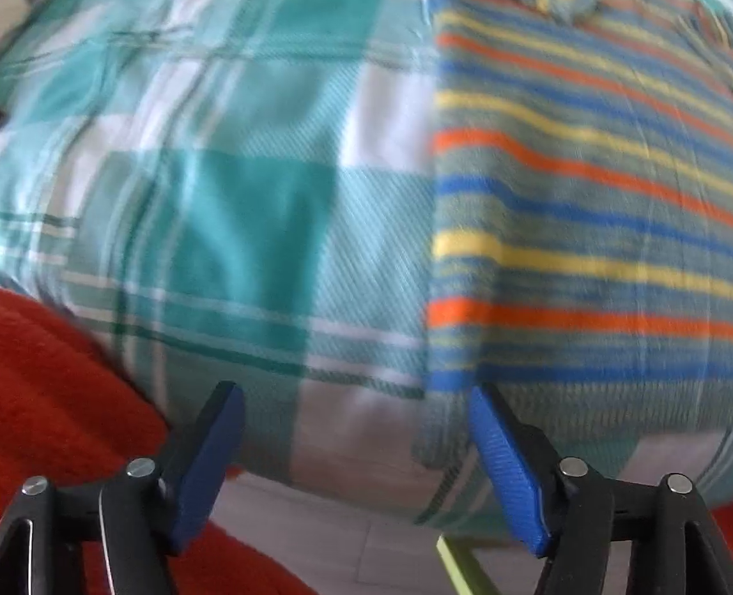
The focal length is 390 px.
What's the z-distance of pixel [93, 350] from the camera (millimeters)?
Its depth is about 162 mm.
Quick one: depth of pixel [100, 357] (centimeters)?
Roughly 16.4 cm from the viewpoint.
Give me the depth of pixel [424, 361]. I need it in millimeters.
Pixel [424, 361] sits about 166 mm away.
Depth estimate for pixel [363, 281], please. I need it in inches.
Its depth is about 6.7 in.
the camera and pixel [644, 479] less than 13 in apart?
yep
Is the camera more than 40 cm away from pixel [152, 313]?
nope
